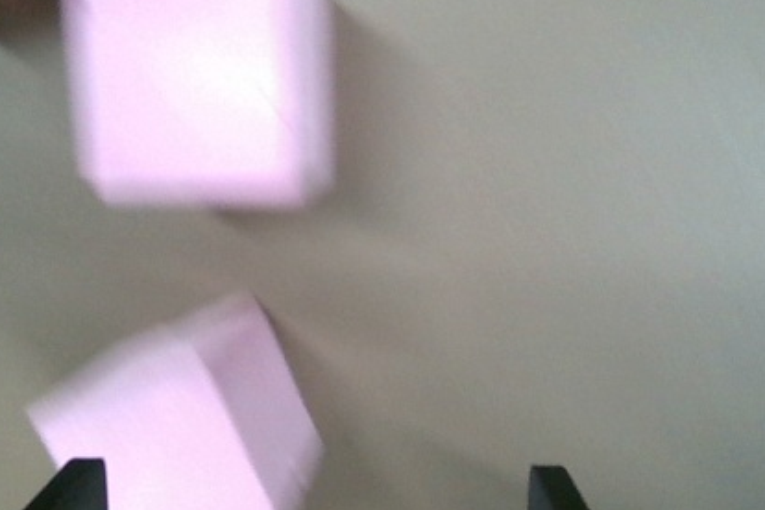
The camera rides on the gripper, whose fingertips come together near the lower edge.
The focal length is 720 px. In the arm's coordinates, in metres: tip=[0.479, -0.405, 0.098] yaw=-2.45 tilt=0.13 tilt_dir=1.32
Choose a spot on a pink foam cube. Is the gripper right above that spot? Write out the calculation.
Pink foam cube: at (178, 440)
Going straight down, the gripper lands at: (367, 351)
Offset right in the image ≈ -0.051 m
Offset up in the image ≈ -0.008 m
Image right, in the arm's axes = (cos(yaw), sin(yaw)) = (cos(-2.45), sin(-2.45)) = (-0.770, -0.638)
Image up, in the arm's axes = (-sin(yaw), cos(yaw)) = (0.638, -0.770)
Move = offset right × image right + offset up × image up = -0.051 × (-0.770, -0.638) + (-0.008) × (0.638, -0.770) = (0.034, 0.039) m
Target = tip + move = (0.479, -0.405) + (0.034, 0.039) = (0.513, -0.366) m
Distance to move = √(0.034² + 0.039²) = 0.052 m
Lined up (within 0.02 m)? 0.052 ≥ 0.02, so no
